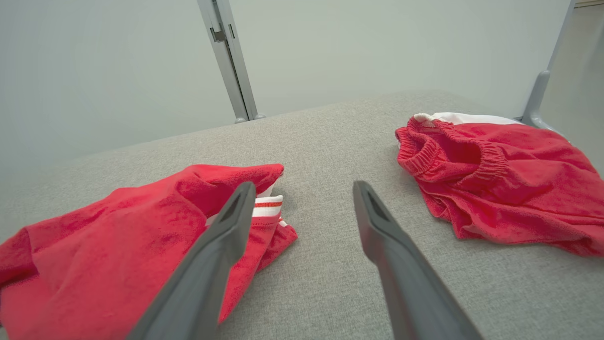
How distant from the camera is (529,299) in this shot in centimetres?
16.6

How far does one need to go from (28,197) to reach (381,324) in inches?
19.65

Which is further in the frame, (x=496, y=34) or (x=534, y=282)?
(x=496, y=34)

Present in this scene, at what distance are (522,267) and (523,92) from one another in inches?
38.48

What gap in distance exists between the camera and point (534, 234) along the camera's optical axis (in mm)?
190

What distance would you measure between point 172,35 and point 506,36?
979 millimetres

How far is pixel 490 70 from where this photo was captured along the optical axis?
2.633 ft

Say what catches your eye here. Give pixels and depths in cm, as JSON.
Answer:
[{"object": "shorts", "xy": [501, 190], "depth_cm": 20.0}]

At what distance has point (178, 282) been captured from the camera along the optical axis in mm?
62

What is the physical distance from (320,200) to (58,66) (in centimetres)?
87.4

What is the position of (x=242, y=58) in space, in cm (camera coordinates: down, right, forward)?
(-32.0, -17.1, 70.9)

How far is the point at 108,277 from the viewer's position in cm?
14.9

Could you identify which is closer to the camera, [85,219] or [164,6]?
[85,219]

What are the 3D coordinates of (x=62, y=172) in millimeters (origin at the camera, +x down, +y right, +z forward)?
(5, -407, 397)

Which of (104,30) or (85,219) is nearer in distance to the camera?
(85,219)

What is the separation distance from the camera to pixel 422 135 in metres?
0.239

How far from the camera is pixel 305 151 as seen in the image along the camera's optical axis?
33.3cm

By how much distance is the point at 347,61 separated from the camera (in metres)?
0.742
